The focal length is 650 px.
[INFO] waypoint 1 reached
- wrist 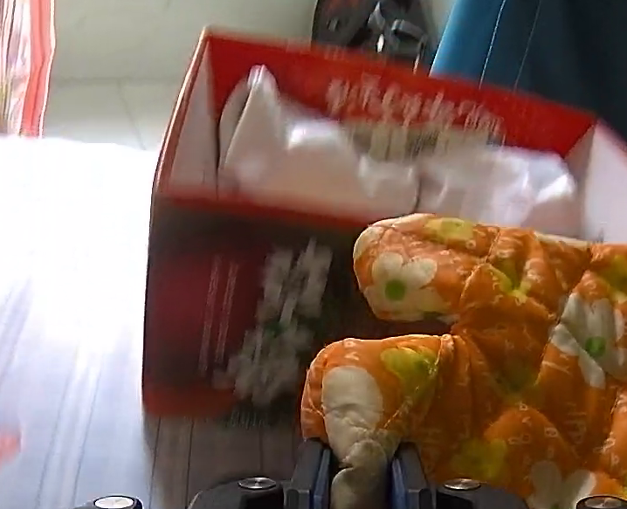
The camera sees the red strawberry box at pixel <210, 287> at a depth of 0.266 m.
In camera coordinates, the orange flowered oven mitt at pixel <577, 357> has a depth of 0.188 m.
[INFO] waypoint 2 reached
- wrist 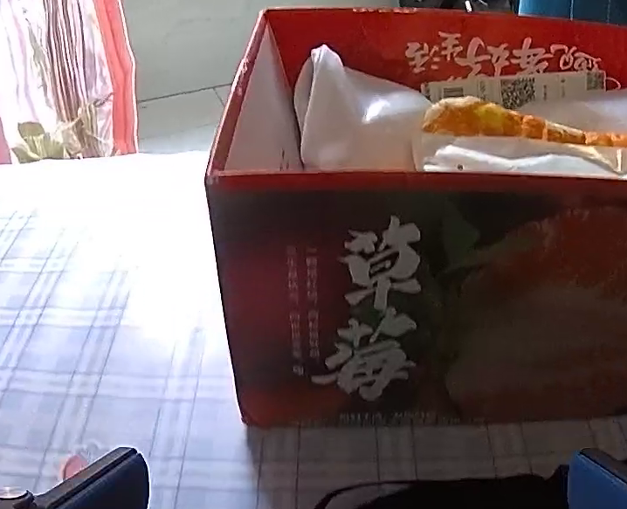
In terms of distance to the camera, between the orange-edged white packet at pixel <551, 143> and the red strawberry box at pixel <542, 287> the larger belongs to the orange-edged white packet.
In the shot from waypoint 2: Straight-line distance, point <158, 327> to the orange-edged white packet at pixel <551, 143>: 0.233 m.
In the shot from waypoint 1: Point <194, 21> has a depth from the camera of 1.978 m.
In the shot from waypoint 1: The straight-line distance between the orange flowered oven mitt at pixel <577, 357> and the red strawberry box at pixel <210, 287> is 0.147 m.
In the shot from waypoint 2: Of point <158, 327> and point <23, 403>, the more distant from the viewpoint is point <158, 327>.
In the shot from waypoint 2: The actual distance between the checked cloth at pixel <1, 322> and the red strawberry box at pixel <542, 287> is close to 0.298 m.
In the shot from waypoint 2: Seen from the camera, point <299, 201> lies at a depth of 0.219 m.
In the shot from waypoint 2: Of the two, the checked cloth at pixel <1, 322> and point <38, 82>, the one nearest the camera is the checked cloth at pixel <1, 322>.
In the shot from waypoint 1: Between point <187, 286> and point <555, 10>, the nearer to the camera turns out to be point <187, 286>.
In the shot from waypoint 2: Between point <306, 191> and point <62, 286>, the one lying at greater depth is point <62, 286>.
